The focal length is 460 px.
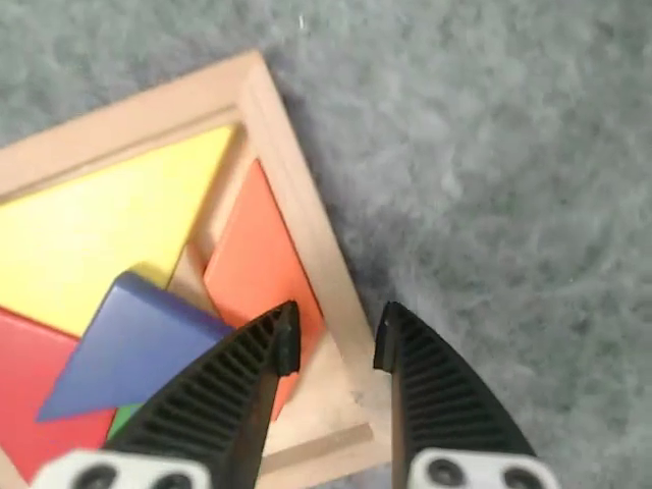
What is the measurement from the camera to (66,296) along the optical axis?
12.8cm

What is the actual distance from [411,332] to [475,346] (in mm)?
39

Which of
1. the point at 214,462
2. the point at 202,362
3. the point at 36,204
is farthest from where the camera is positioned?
the point at 36,204

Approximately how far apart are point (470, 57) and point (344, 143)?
3.7cm

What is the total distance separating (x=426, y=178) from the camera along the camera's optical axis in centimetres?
12.6

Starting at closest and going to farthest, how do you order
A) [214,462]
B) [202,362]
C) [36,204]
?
[214,462], [202,362], [36,204]

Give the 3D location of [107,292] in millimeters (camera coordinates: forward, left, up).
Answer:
(123, 56, -14)

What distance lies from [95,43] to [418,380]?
0.112 m

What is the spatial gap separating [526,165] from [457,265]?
33mm

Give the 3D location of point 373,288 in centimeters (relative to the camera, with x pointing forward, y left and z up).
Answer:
(13.6, -1.6, -1.5)

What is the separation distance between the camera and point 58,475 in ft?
0.232

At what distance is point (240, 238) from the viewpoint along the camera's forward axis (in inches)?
4.89

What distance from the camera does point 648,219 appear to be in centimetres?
12.8

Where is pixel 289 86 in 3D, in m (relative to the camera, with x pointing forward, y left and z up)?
(0.119, 0.008, 0.039)

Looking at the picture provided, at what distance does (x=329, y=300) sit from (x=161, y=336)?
0.046 m

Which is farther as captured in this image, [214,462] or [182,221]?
[182,221]

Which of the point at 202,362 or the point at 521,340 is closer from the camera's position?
the point at 202,362

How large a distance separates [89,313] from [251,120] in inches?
2.78

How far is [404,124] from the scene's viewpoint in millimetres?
121

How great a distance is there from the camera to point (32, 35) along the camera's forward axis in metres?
0.116

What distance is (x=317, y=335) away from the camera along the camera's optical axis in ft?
0.448

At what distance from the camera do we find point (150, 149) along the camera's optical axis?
11.8cm

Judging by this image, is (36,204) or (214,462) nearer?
(214,462)
